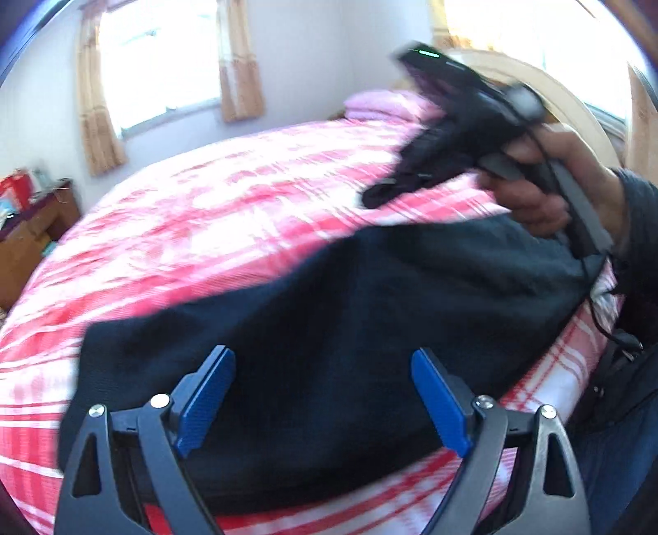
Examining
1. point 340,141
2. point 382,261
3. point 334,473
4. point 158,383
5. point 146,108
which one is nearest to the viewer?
point 334,473

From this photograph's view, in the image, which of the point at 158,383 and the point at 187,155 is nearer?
the point at 158,383

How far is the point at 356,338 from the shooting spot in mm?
154

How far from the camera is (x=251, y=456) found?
0.103m

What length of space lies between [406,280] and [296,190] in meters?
0.253

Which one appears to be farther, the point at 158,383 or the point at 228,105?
the point at 228,105

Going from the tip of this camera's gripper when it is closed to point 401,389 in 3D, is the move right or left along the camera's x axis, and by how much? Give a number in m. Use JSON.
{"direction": "right", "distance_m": 0.045}

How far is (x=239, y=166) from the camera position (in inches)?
21.82

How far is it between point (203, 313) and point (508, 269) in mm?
255

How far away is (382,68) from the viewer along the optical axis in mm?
1539

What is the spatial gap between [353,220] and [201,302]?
0.609ft

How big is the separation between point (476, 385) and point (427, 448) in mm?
51

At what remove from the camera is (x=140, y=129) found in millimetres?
1400

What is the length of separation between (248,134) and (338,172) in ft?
6.144

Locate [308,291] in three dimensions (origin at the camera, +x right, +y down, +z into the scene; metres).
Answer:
(-0.009, 0.007, 0.174)

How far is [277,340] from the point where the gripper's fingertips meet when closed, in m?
0.034

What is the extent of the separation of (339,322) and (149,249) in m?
0.271

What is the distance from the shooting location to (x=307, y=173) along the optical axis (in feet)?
1.434

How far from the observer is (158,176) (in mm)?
674

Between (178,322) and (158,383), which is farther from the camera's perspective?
(178,322)

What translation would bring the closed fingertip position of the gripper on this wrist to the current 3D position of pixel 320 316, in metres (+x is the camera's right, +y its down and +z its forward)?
(0.000, -0.011, 0.034)

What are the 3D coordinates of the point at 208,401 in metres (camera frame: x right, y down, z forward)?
(-0.043, 0.046, 0.082)

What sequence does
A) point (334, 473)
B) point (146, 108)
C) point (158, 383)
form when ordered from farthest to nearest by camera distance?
1. point (146, 108)
2. point (158, 383)
3. point (334, 473)

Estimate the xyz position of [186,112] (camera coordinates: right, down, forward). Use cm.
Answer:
(-111.1, -139.0, 152.1)

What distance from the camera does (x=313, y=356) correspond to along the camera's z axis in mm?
147

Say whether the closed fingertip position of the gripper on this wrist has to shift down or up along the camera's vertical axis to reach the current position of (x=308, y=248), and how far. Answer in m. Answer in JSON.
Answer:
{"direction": "up", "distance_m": 0.065}

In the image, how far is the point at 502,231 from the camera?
0.224 metres
